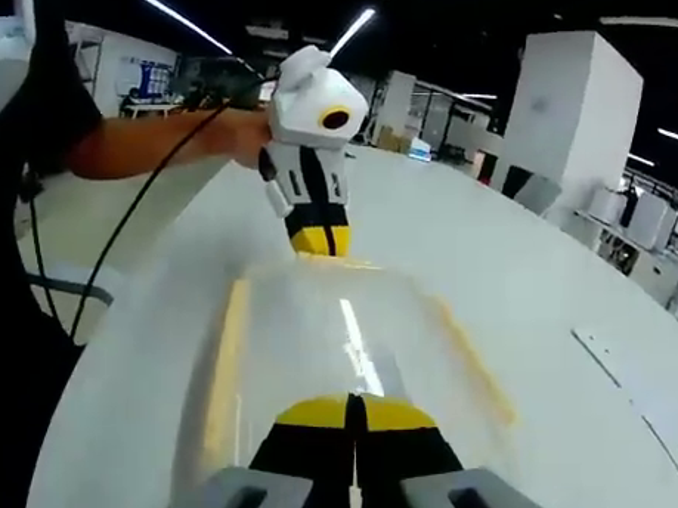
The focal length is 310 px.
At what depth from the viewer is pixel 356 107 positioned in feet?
0.788

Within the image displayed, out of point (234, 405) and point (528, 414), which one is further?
point (528, 414)

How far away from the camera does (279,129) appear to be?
0.818ft

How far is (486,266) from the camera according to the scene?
504mm

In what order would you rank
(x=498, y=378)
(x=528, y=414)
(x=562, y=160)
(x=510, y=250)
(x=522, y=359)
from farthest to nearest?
1. (x=562, y=160)
2. (x=510, y=250)
3. (x=522, y=359)
4. (x=498, y=378)
5. (x=528, y=414)

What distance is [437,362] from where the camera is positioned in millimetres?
272

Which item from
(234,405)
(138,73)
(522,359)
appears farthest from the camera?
(138,73)

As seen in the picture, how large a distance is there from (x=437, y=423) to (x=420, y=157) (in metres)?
1.775

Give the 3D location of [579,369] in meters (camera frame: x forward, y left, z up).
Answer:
(0.277, -0.293, -0.141)

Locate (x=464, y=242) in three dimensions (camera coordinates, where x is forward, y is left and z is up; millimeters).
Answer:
(591, -251, 23)

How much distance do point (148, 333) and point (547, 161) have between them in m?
3.210

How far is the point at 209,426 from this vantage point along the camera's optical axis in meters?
0.174

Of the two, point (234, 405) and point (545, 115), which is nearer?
point (234, 405)

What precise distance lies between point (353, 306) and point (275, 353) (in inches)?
4.43

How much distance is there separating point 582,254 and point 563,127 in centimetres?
228.7

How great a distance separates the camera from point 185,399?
0.187 meters

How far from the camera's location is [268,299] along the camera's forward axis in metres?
0.316

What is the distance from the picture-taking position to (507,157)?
9.959 ft

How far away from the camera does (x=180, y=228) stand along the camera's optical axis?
0.424 metres

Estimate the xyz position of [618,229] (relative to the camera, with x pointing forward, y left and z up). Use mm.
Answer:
(1743, -2225, 215)

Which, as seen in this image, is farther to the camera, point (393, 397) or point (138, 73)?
point (138, 73)

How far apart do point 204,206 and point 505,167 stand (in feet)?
11.169

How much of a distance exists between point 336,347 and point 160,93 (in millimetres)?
7210
